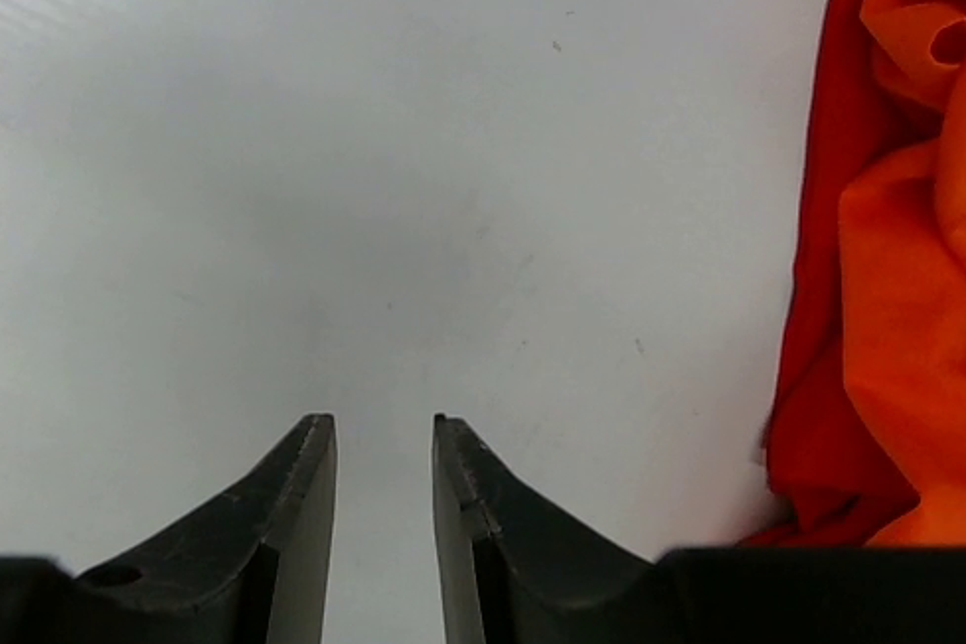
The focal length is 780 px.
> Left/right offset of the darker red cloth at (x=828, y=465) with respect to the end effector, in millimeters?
That's 183 mm to the right.
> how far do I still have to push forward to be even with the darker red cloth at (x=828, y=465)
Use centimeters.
8.3 cm along the approach axis.
